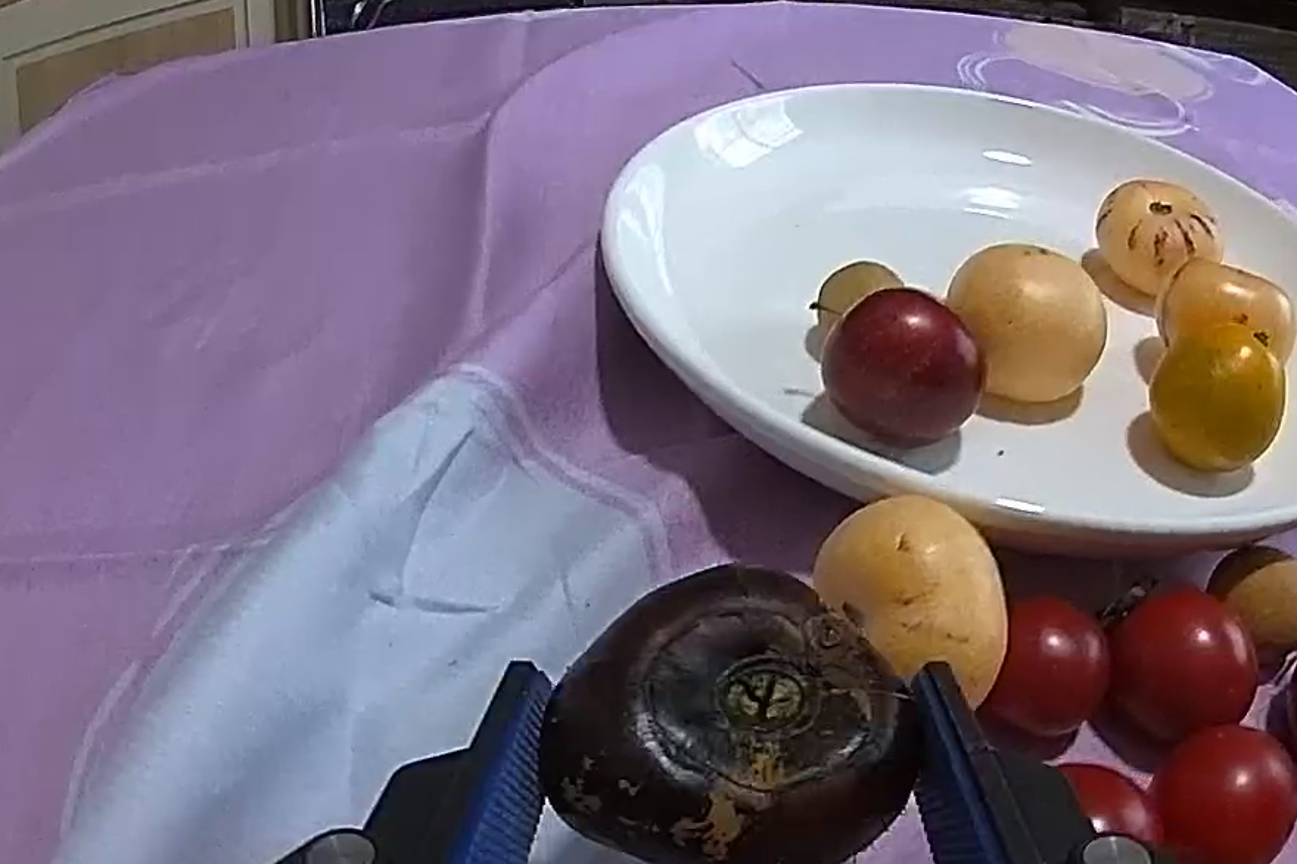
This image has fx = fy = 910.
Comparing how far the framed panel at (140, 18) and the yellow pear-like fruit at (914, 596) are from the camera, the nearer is the yellow pear-like fruit.
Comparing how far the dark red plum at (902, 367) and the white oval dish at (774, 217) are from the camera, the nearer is the dark red plum.
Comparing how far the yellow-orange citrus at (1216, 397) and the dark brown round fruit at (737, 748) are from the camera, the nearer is the dark brown round fruit.
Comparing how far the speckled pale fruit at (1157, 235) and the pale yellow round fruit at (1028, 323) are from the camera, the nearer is the pale yellow round fruit.
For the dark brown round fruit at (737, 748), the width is 4 centimeters.
